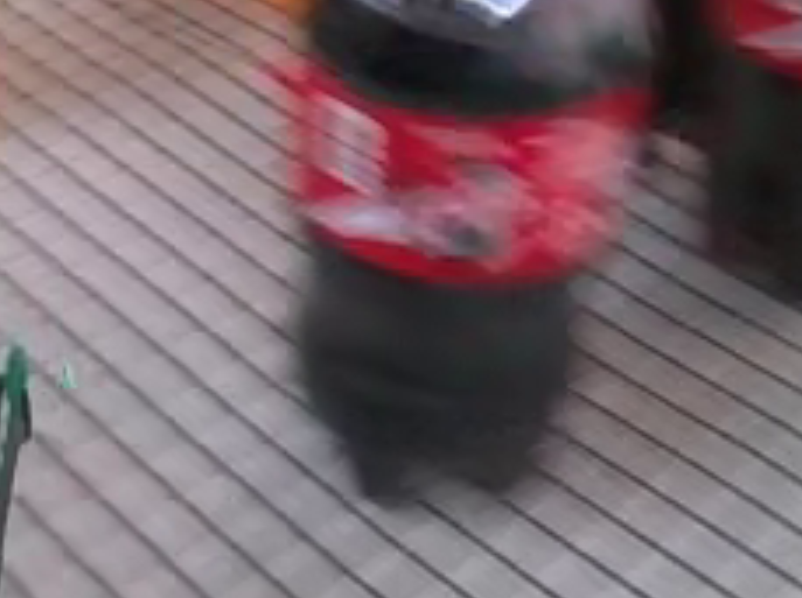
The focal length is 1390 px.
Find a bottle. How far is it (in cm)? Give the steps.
Pixel: (474, 71)
Edge pixels: (295, 75), (646, 75)
Size in pixels = 646 - 295 = 351 px
Real size: about 6.1 cm
Depth = focal length * real size / size in pixels = 1390 * 6.1 / 351 = 24.2 cm
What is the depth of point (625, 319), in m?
0.346
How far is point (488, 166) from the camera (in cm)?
23.3
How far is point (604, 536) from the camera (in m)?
0.295
